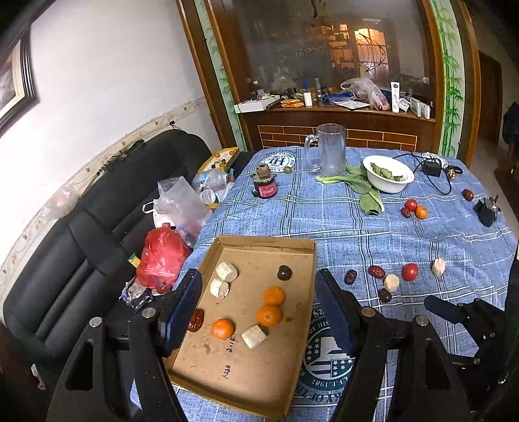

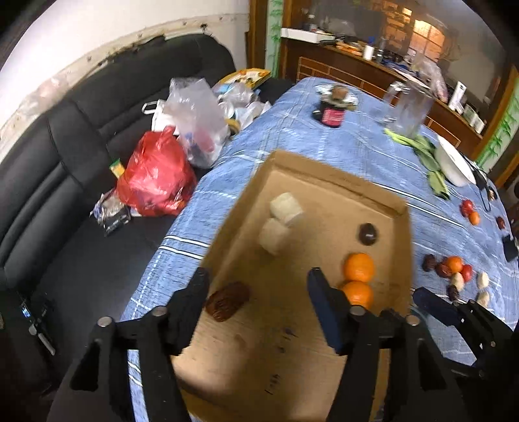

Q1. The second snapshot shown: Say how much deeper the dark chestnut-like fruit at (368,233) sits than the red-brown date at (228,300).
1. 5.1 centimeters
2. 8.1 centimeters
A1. 1. 5.1 centimeters

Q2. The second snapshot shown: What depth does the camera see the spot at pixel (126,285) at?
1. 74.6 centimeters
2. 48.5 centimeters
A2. 2. 48.5 centimeters

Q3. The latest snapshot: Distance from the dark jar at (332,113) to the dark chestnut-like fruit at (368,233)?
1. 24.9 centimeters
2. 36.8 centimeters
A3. 1. 24.9 centimeters

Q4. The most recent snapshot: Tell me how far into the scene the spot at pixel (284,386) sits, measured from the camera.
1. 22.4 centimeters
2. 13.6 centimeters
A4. 2. 13.6 centimeters

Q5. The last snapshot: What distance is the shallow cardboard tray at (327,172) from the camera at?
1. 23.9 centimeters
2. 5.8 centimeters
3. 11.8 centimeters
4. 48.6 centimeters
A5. 1. 23.9 centimeters

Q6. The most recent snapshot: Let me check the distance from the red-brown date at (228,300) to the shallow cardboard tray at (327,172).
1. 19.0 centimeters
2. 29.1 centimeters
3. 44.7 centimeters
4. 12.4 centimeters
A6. 1. 19.0 centimeters

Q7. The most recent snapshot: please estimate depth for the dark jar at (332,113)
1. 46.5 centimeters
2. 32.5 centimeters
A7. 2. 32.5 centimeters

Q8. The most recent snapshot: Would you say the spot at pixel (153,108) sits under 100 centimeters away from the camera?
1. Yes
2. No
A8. 1. Yes

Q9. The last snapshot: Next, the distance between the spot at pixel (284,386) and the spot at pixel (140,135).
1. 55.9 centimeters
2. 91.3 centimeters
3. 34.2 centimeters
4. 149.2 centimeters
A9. 2. 91.3 centimeters

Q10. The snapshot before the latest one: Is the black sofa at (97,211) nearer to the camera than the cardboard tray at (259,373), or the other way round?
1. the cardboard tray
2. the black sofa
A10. 1. the cardboard tray

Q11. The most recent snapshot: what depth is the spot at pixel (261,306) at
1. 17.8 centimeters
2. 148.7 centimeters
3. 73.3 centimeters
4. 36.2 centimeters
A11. 1. 17.8 centimeters

